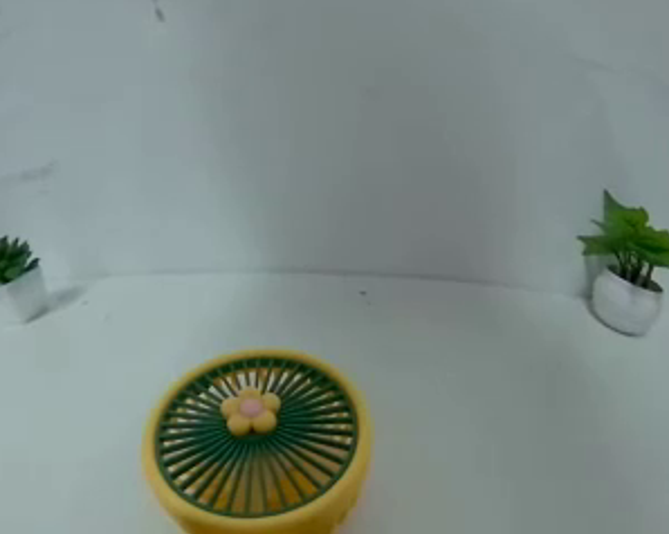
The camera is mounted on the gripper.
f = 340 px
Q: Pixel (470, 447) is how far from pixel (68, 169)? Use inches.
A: 16.7 inches
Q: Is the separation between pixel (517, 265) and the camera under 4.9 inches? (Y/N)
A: N
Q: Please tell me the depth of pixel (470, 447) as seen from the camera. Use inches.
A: 5.7 inches
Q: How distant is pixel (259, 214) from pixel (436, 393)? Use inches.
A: 8.6 inches
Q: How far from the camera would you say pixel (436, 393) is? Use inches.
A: 7.0 inches
